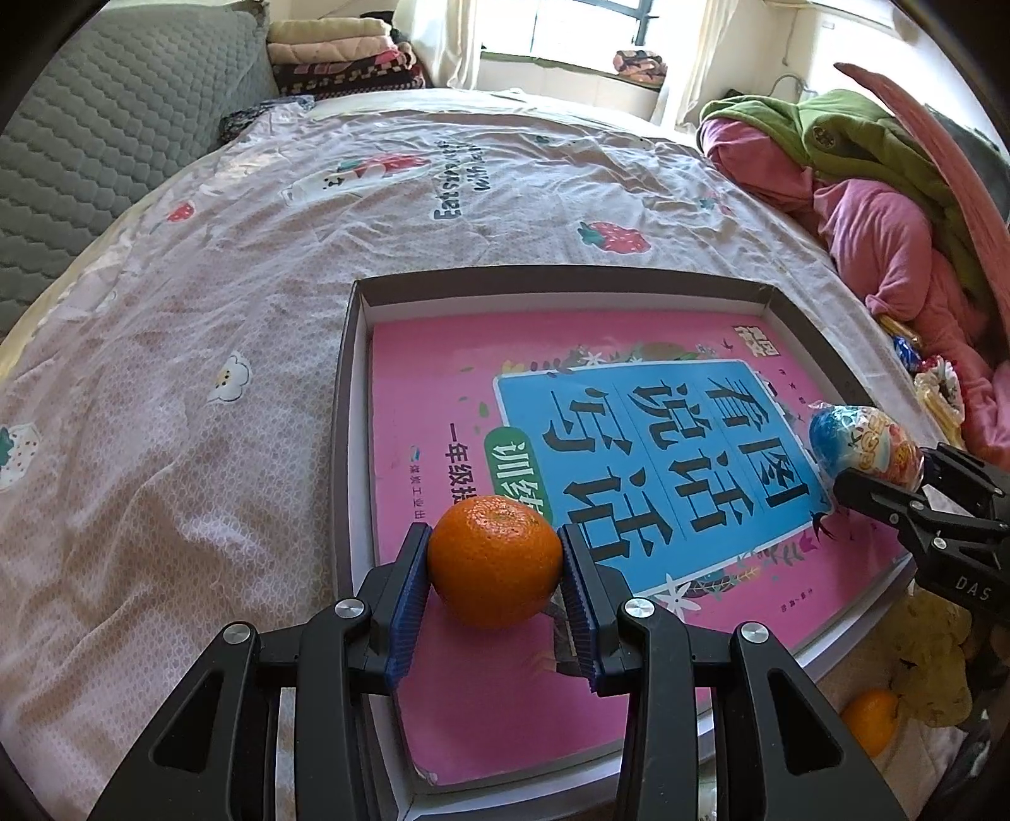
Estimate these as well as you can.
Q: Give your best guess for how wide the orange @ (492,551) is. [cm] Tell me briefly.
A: The span of the orange @ (492,551) from edge to edge is 3.6 cm.
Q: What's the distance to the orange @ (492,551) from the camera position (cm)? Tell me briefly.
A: The distance between the lens and the orange @ (492,551) is 9.5 cm.
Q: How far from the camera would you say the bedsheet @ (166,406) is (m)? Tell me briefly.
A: The bedsheet @ (166,406) lies at roughly 0.145 m from the camera.
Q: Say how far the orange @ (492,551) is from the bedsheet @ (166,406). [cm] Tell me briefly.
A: A string stretched from the orange @ (492,551) to the bedsheet @ (166,406) would measure 18.0 cm.
